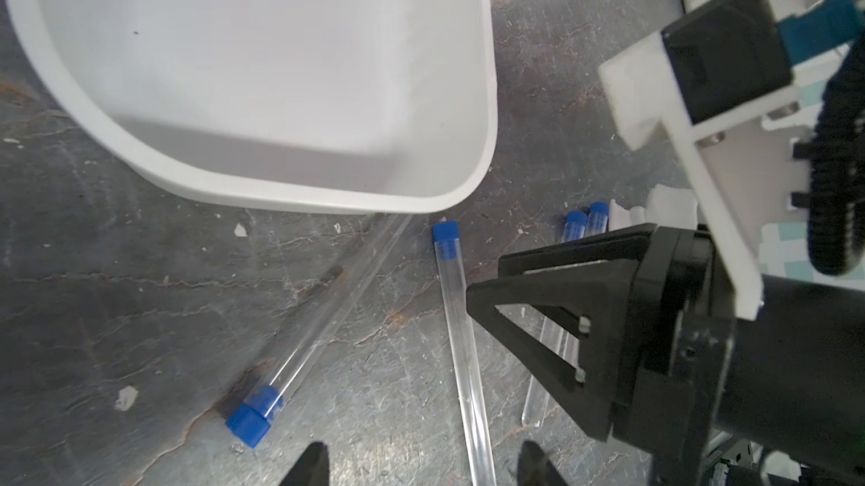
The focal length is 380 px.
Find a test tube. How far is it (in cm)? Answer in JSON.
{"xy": [445, 230], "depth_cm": 23.4}
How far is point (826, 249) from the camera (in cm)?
13.1
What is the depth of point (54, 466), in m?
0.128
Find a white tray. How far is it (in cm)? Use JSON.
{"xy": [271, 54], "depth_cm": 18.6}
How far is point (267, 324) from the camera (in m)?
0.172
